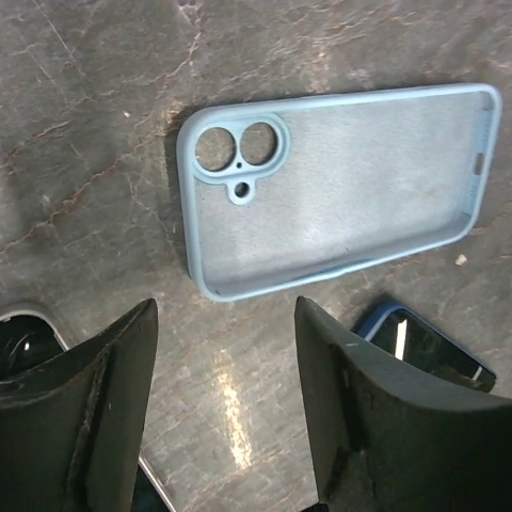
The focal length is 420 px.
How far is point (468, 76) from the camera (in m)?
0.19
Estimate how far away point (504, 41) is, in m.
0.19
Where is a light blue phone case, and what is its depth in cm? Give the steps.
Pixel: (374, 176)
Opposite edges: (335, 95), (354, 270)
Size in the image = √((354 - 335)² + (270 - 95)²) = 176 px
Physical size ≈ 7.8 cm
Depth = focal length × physical size / size in the image = 420 × 7.8 / 176 = 18.6 cm
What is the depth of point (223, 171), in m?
0.16
